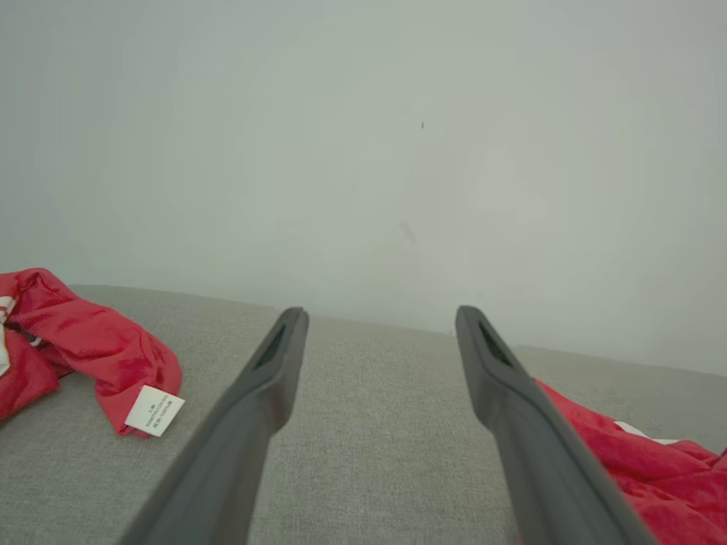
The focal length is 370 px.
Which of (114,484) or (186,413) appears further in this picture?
(186,413)

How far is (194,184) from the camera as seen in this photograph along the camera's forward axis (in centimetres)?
55.4

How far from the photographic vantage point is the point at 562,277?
658 millimetres

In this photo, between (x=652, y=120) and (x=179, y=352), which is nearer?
(x=179, y=352)

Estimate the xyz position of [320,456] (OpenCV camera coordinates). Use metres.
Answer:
(-0.028, 0.120, 0.246)

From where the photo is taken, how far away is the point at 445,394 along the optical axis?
331mm

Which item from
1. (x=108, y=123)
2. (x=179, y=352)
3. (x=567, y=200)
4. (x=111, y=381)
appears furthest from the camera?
(x=567, y=200)

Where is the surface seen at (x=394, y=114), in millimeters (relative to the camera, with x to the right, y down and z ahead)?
(45, -228, 534)

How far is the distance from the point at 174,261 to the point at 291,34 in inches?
15.02

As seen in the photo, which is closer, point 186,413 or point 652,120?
point 186,413

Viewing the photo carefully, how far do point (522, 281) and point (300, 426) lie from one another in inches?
20.40

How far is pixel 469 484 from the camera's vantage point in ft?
0.813

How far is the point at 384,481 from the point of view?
0.237 m

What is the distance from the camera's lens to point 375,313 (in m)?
0.660

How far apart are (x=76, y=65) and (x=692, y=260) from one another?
1.040 metres

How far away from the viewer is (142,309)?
37.6 cm

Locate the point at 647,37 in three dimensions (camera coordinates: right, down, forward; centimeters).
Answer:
(41.7, -34.6, 51.3)

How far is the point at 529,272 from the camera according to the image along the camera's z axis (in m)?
0.650

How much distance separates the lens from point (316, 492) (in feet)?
0.730

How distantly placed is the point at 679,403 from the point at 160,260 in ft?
2.406

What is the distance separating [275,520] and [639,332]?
2.586ft

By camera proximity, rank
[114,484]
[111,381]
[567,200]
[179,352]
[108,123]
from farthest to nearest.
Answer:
[567,200] > [108,123] > [179,352] > [111,381] > [114,484]

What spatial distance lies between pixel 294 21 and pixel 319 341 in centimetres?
41.5
